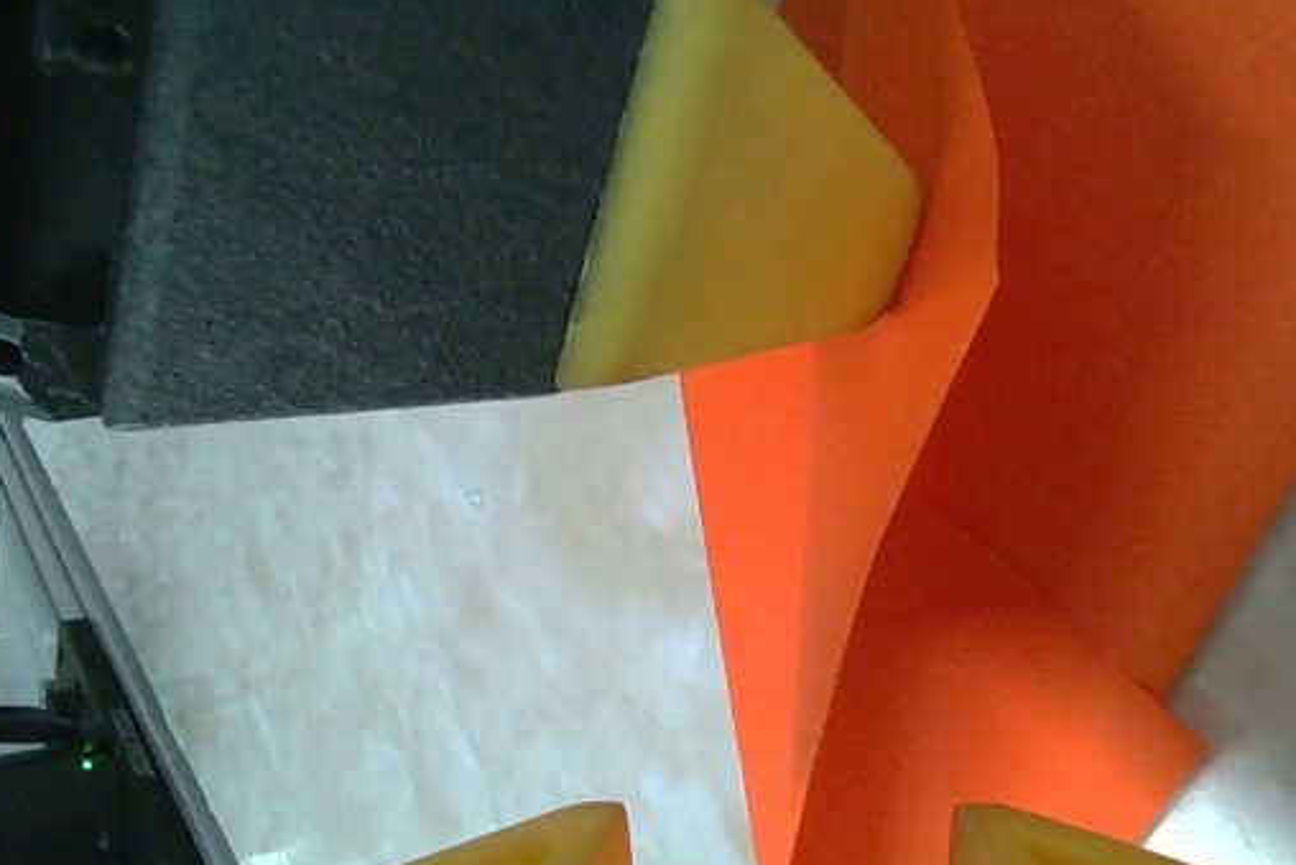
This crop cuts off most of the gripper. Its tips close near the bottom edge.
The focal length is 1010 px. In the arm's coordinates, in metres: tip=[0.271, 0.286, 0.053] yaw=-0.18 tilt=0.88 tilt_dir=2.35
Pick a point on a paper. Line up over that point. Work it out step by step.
Paper: at (1195, 187)
Spot straight below the gripper: (1017, 768)
Offset right in the image ≈ 0.021 m
Offset up in the image ≈ 0.067 m
Image right, in the arm's axes = (cos(yaw), sin(yaw)) = (cos(-0.18), sin(-0.18)) = (0.984, -0.179)
Image up, in the arm's axes = (-sin(yaw), cos(yaw)) = (0.179, 0.984)
Move = offset right × image right + offset up × image up = 0.021 × (0.984, -0.179) + 0.067 × (0.179, 0.984) = (0.033, 0.062) m
New position = tip + move = (0.271, 0.286) + (0.033, 0.062) = (0.304, 0.348) m
Length of the move = √(0.033² + 0.062²) = 0.070 m
Already lined up (within 0.02 m)? 0.070 ≥ 0.02, so no
